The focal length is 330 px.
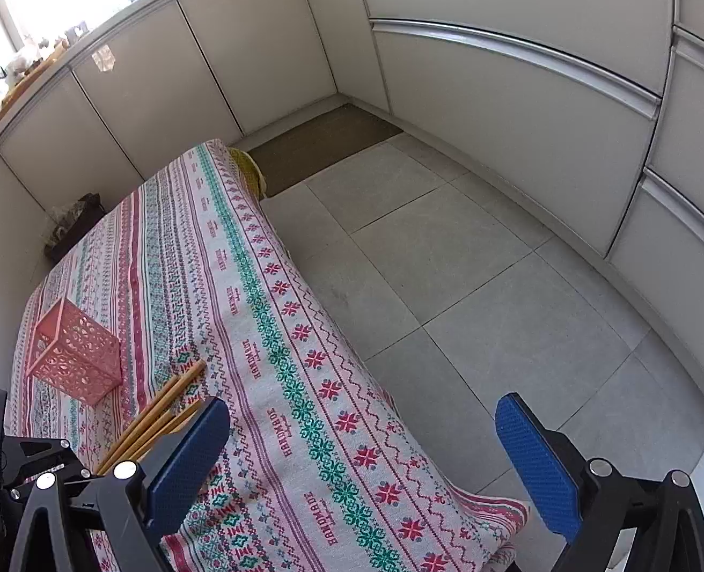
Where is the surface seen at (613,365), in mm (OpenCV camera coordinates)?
(480, 138, 454)

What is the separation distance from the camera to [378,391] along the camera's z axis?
0.804ft

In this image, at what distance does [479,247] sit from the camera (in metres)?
0.677

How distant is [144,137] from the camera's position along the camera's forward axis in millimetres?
927

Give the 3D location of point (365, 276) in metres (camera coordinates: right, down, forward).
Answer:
(0.028, -0.020, 0.709)

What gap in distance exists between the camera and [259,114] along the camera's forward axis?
3.640ft

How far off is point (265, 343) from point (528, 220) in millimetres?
670

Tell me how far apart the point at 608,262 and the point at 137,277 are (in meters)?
0.782

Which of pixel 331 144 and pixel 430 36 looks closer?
pixel 430 36

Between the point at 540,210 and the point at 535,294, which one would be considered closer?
the point at 535,294

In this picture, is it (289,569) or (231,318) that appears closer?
(289,569)

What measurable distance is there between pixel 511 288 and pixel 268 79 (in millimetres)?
1079

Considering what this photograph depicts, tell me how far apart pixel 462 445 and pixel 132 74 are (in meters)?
1.365

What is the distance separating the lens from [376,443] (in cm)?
20.5

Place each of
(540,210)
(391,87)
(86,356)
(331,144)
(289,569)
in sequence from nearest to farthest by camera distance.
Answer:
(289,569) → (86,356) → (540,210) → (391,87) → (331,144)

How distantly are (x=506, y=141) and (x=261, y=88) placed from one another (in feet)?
2.975

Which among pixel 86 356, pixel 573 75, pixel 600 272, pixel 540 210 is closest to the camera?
pixel 86 356

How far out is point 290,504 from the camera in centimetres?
19.2

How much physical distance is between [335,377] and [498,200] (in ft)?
2.261

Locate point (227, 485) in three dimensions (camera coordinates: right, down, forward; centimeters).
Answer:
(-9.7, 15.0, 20.6)

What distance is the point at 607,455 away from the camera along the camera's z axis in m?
0.373

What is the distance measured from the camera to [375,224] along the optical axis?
79.2cm

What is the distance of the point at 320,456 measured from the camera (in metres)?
0.207
